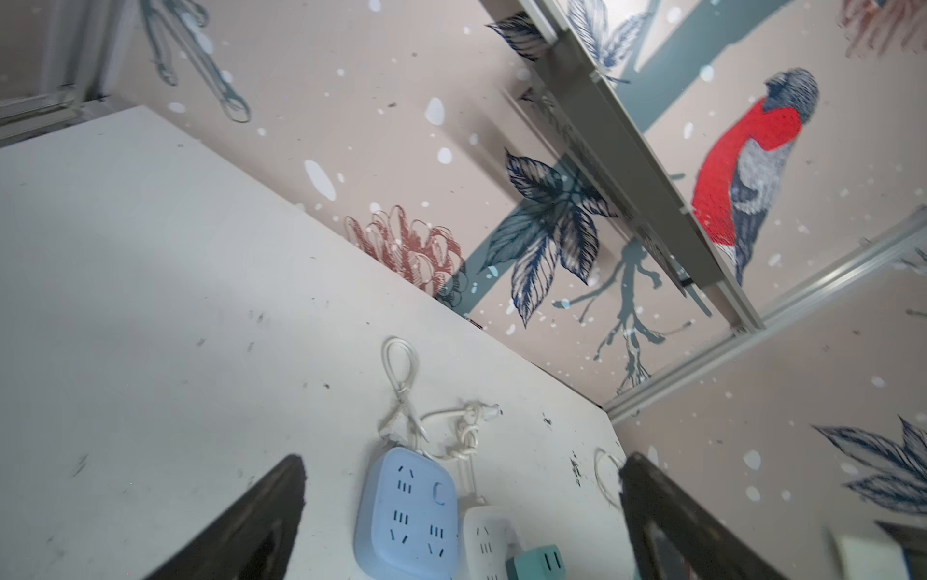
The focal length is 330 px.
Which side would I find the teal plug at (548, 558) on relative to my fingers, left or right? Right
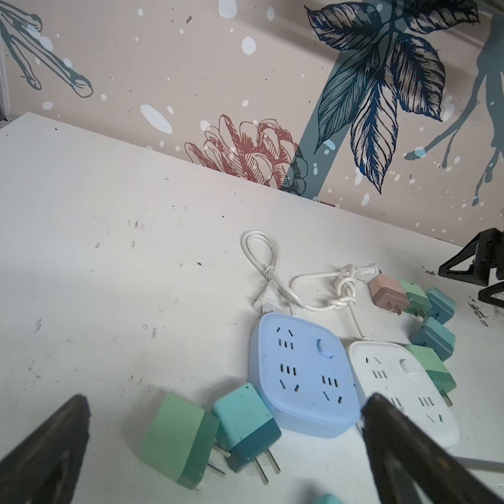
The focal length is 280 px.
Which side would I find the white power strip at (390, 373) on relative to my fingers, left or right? Right
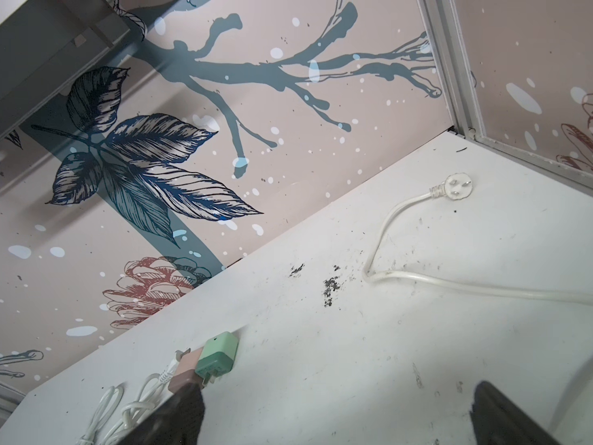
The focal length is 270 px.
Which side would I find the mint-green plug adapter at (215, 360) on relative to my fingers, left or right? Left
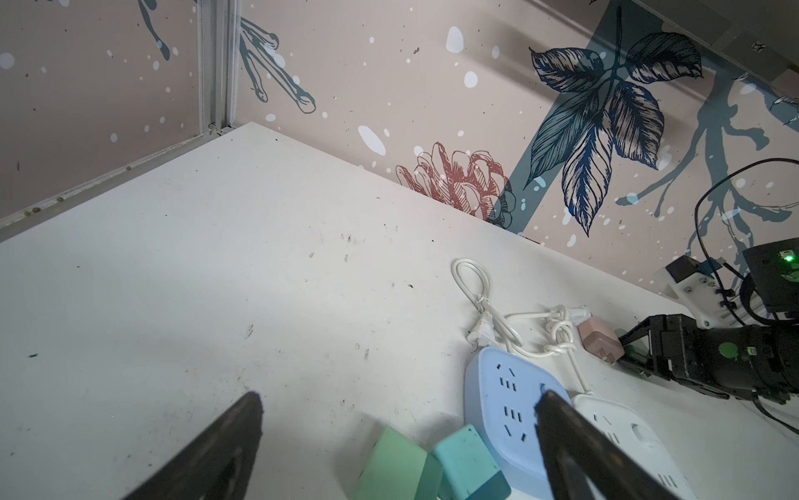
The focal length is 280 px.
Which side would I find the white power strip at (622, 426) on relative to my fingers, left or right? Right
